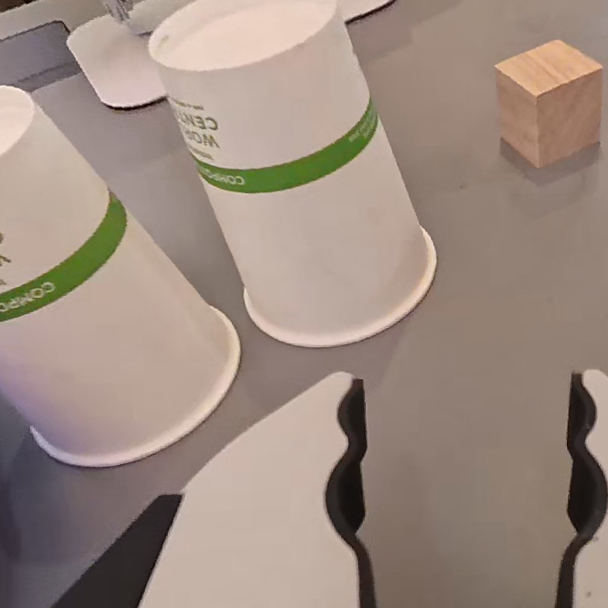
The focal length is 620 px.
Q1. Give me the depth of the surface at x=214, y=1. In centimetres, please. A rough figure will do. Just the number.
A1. 26

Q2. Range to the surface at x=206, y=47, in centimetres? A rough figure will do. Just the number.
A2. 23

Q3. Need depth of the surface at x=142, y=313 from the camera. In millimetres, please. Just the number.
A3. 245

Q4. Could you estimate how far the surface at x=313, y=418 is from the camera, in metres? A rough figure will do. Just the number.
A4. 0.11

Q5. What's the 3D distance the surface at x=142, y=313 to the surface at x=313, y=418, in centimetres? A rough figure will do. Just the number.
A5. 15

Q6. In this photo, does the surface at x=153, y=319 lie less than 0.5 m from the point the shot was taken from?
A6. yes

